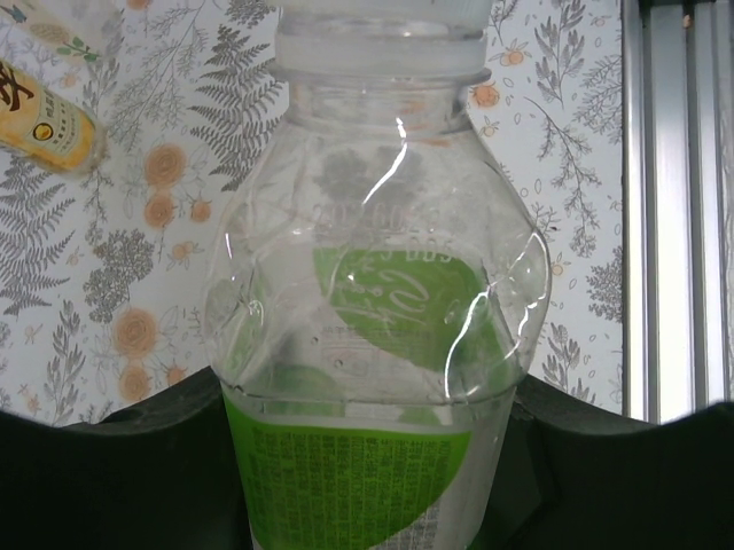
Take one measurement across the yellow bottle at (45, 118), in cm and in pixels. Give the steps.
Actual size ≈ 5.3 cm
Edges: (25, 153), (59, 96)
Size in the image = sqrt((59 - 25)^2 + (153 - 96)^2) = 66 px
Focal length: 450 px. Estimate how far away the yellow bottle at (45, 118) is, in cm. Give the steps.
Depth = focal length * actual size / size in the image = 450 * 5.3 / 66 = 36.1 cm
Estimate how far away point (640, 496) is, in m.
0.047
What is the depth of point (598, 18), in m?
0.344
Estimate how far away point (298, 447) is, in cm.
6.8
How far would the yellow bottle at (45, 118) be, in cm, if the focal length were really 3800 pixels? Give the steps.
Depth = focal length * actual size / size in the image = 3800 * 5.3 / 66 = 305.2 cm
